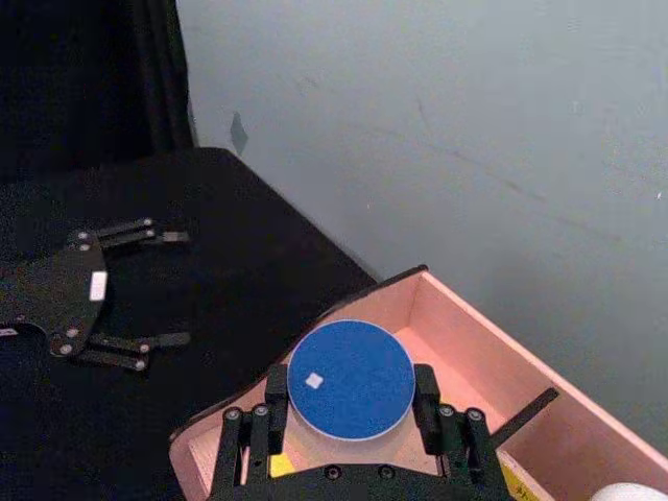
The distance from the lid at (351, 378) to point (532, 165) is 22.0 centimetres.
The scene depth at the lid at (351, 378) is 15.1 centimetres.
Point (460, 69) and point (25, 276) sit about 33.0 centimetres from each other.
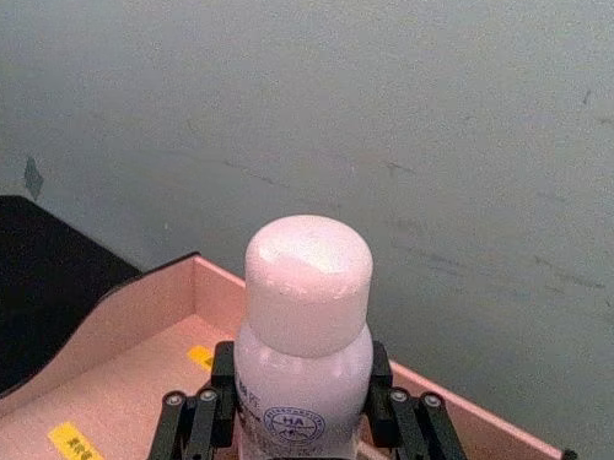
The distance from the facial cleanser at (302, 323) to point (161, 59) is 42.2 centimetres.
The scene depth at the facial cleanser at (302, 323) is 12.0 centimetres.
Point (33, 434) and point (366, 190) sit about 27.4 centimetres from each other.
